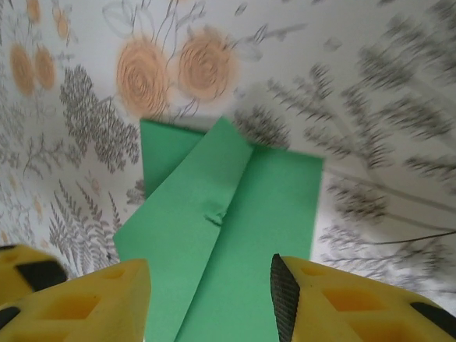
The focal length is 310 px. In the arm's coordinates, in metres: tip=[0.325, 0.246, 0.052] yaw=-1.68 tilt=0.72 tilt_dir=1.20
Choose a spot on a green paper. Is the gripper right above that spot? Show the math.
Green paper: at (219, 159)
Where the gripper would land: (275, 222)
Error right in the image ≈ -0.020 m
Error up in the image ≈ 0.025 m
Image right, in the arm's axes = (cos(yaw), sin(yaw)) = (cos(-1.68), sin(-1.68)) = (-0.109, -0.994)
Image up, in the arm's axes = (-sin(yaw), cos(yaw)) = (0.994, -0.109)
Move = error right × image right + error up × image up = -0.020 × (-0.109, -0.994) + 0.025 × (0.994, -0.109) = (0.027, 0.017) m
Target = tip + move = (0.325, 0.246) + (0.027, 0.017) = (0.352, 0.263) m
Distance to move = √(0.027² + 0.017²) = 0.032 m
Lined up (within 0.02 m)? 0.032 ≥ 0.02, so no
